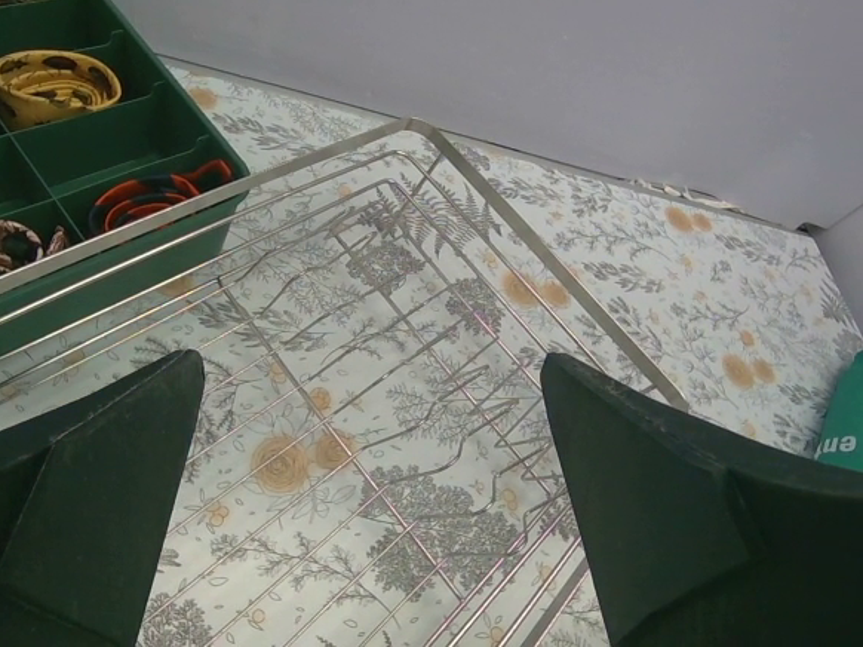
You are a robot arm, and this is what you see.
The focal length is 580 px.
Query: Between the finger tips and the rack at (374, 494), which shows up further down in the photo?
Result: The rack at (374, 494).
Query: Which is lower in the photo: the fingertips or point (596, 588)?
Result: Point (596, 588).
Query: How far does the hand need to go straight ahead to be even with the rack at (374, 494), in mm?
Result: About 73 millimetres.
